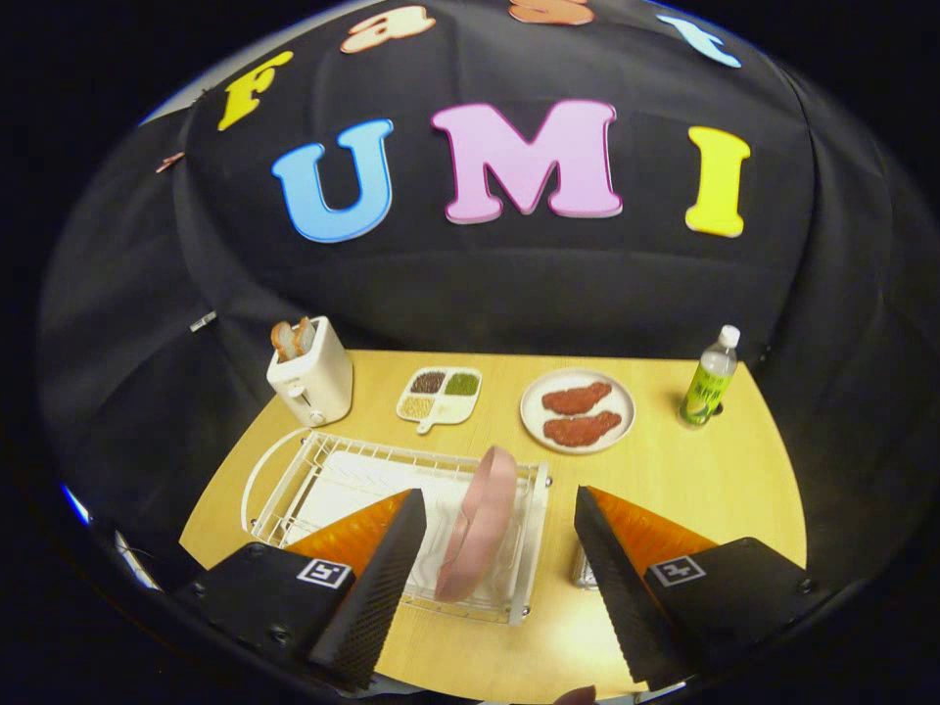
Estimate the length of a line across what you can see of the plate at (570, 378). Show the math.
Actual size: about 20.4 cm
Edges: (520, 411), (634, 411)
Size in pixels = 634 - 520 = 114 px
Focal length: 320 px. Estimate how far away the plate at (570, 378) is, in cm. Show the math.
Distance from the camera = focal length * actual size / size in pixels = 320 * 20.4 / 114 = 57.3 cm
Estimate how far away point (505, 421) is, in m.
0.555
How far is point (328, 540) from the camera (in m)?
0.086
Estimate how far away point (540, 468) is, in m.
0.375
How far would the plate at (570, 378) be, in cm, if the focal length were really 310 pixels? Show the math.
Distance from the camera = focal length * actual size / size in pixels = 310 * 20.4 / 114 = 55.5 cm
